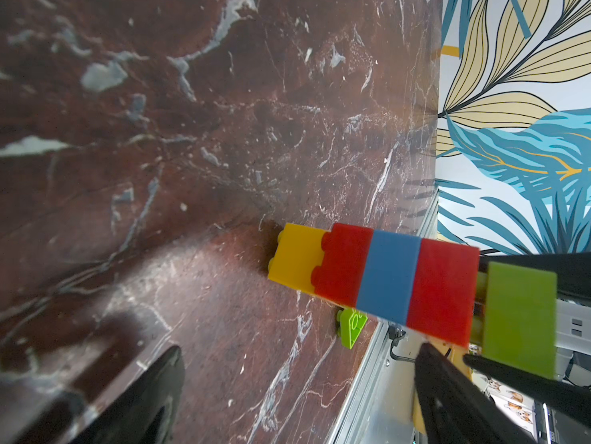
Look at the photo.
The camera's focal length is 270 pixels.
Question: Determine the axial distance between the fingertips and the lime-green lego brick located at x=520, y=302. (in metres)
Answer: 0.006 m or so.

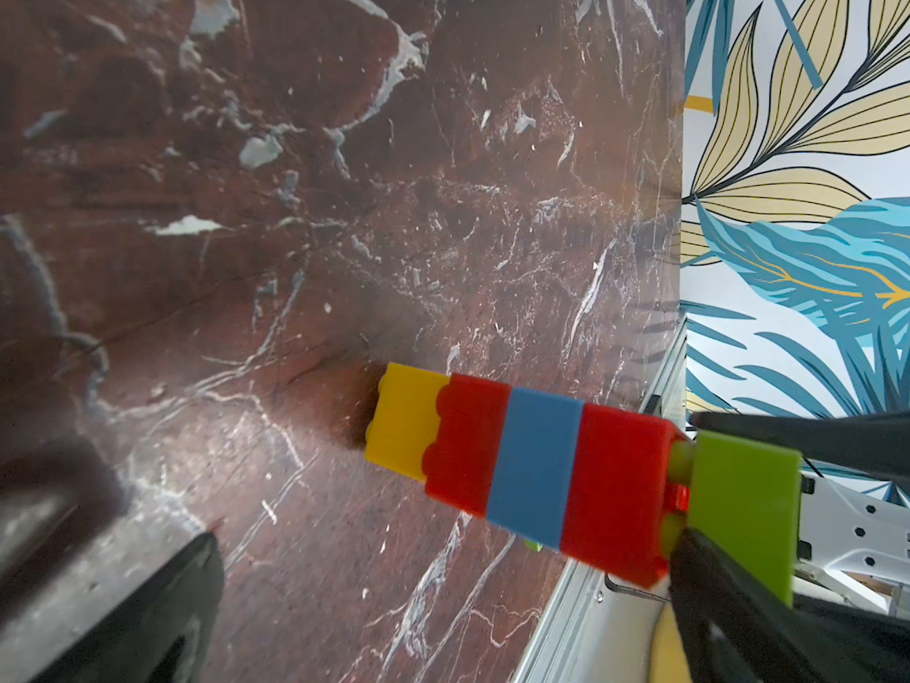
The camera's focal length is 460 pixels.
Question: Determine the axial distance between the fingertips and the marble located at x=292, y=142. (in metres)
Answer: 0.074 m or so.

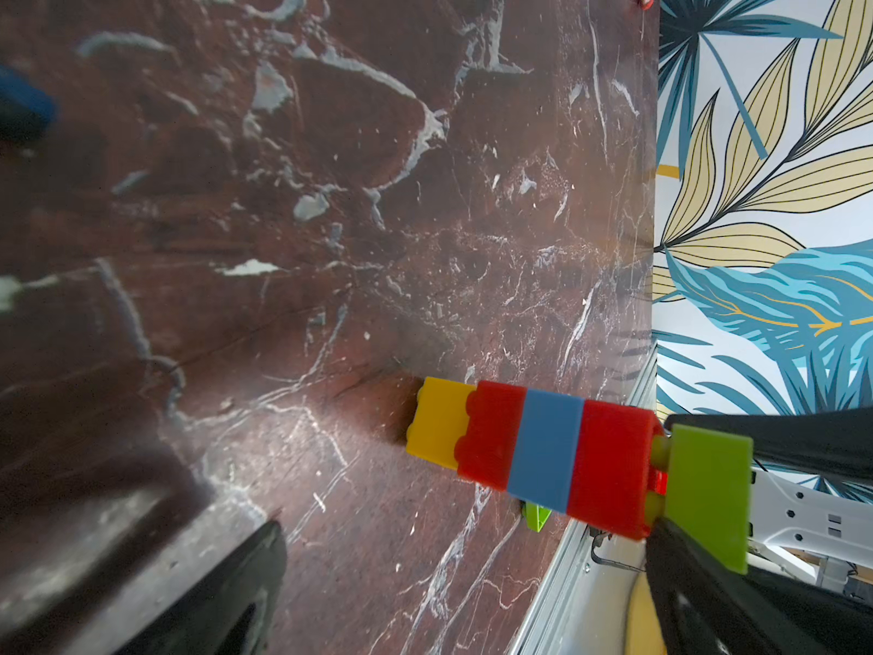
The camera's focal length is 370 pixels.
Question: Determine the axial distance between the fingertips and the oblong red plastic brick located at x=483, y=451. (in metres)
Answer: 0.039 m or so.

